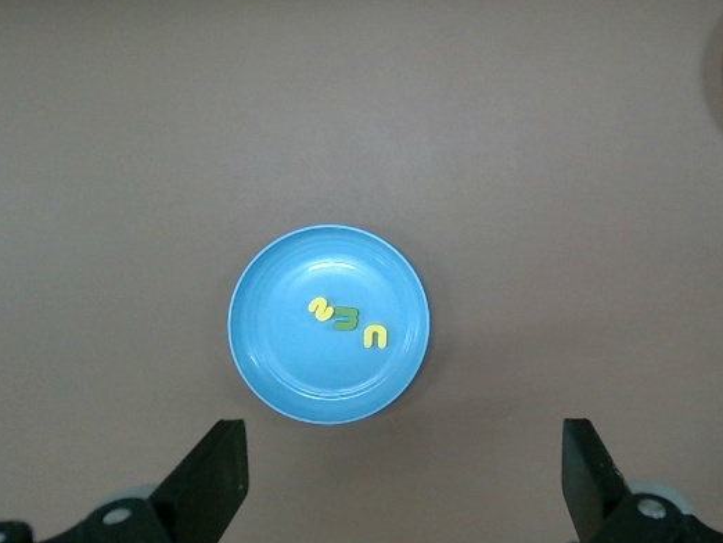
[INFO] the blue plate near (330, 315) L/R of the jaws: left
[INFO] gripper approach distance the blue plate near (330, 315) (centimetres): 37.7
